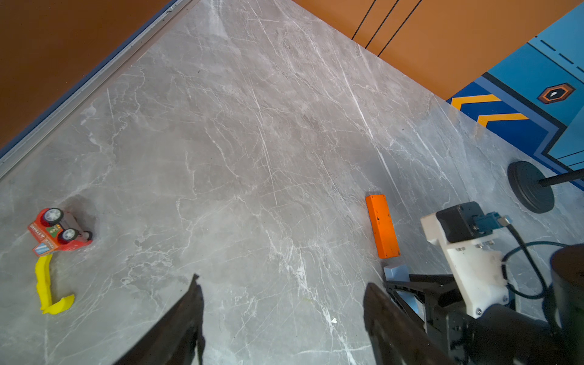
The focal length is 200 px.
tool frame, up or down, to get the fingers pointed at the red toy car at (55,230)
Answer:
down
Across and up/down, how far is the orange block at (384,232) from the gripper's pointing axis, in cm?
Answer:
right 14.9 cm; down 11.9 cm
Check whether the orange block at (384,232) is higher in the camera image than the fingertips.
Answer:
yes
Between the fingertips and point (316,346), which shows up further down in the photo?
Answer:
point (316,346)
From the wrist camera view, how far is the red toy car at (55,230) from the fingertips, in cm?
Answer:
about 23.8 cm
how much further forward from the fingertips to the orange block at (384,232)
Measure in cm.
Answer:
about 18.0 cm
